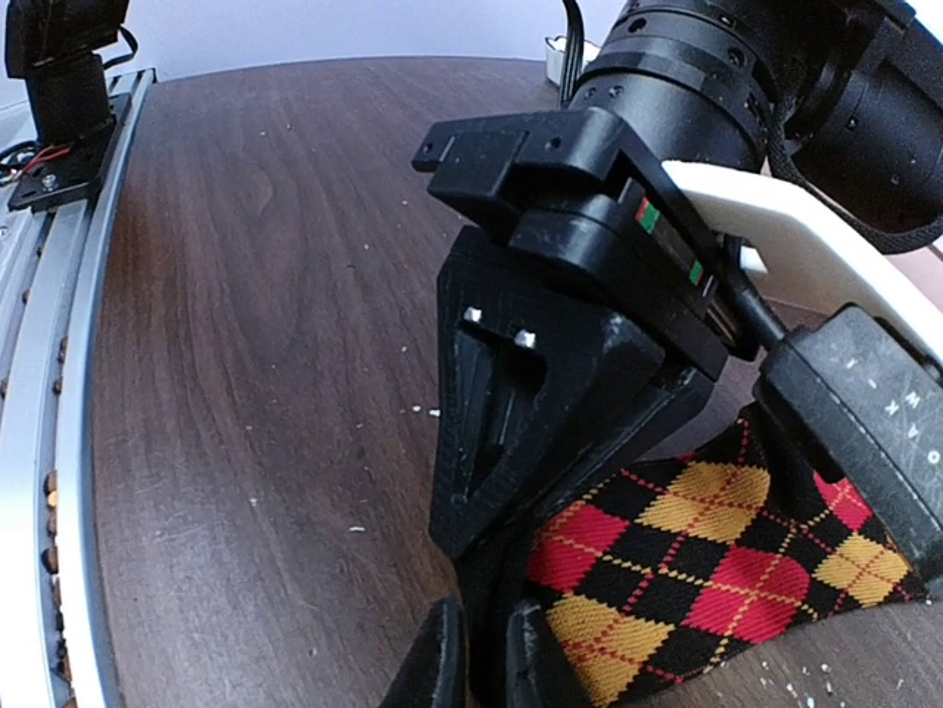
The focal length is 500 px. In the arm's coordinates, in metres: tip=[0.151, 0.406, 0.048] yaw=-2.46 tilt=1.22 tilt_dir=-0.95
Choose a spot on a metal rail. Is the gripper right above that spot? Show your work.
Metal rail: pixel (50, 438)
Going straight down, the gripper lands at: (465, 654)
Gap right in the image: about -0.154 m
Gap up in the image: about 0.047 m
Image right, in the arm's axes = (cos(yaw), sin(yaw)) = (cos(-2.46), sin(-2.46)) = (-0.777, -0.630)
Image up, in the arm's axes = (-sin(yaw), cos(yaw)) = (0.630, -0.777)
Move = gap right * image right + gap up * image up = -0.154 * (-0.777, -0.630) + 0.047 * (0.630, -0.777) = (0.149, 0.061) m
New position = tip + move = (0.151, 0.406) + (0.149, 0.061) = (0.300, 0.467) m
Length of the move = sqrt(0.149^2 + 0.061^2) = 0.161 m
Lined up (within 0.02 m)? 0.161 >= 0.02, so no
